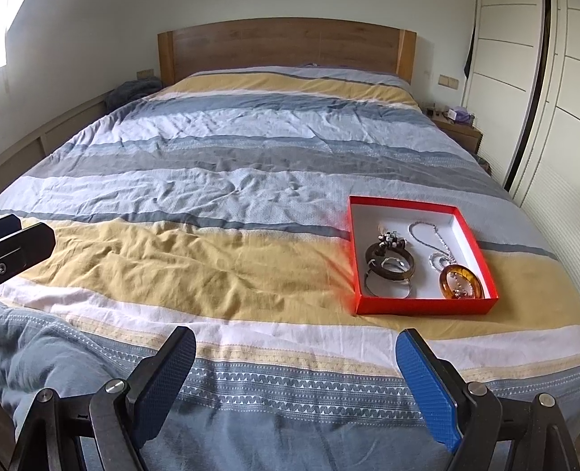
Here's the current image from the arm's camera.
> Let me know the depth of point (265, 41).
1560 millimeters or so.
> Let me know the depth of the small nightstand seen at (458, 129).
1503 millimeters or so.
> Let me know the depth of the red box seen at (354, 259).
354 millimeters or so.
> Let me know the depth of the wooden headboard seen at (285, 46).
1579 millimeters or so.
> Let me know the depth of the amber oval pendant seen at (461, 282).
350 millimeters or so.
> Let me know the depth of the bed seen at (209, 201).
502 millimeters or so.
